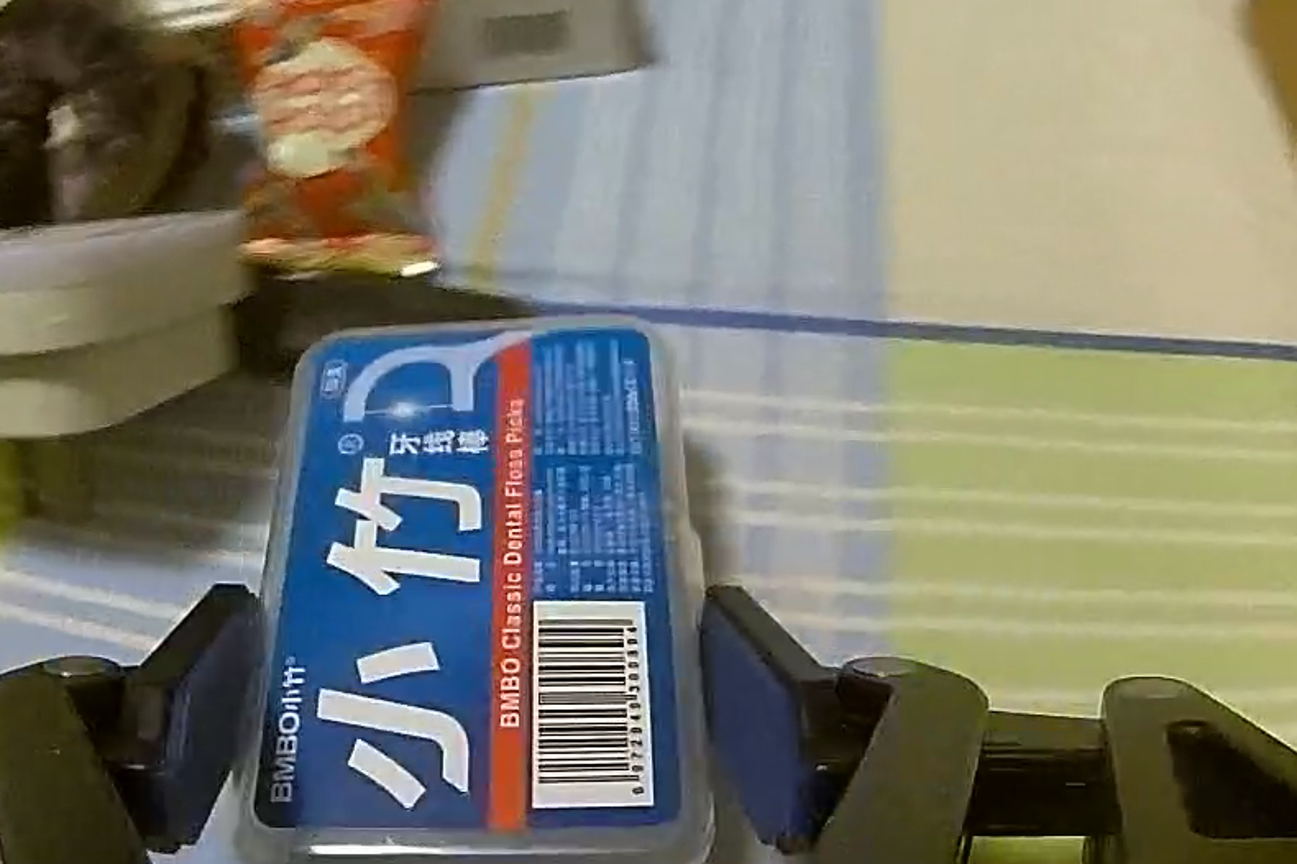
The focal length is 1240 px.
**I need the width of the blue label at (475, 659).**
Side to side, the width of the blue label at (475, 659) is about 4.1 centimeters.

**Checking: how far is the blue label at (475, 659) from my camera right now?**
From the viewpoint of this photo, the blue label at (475, 659) is 12.2 centimeters away.

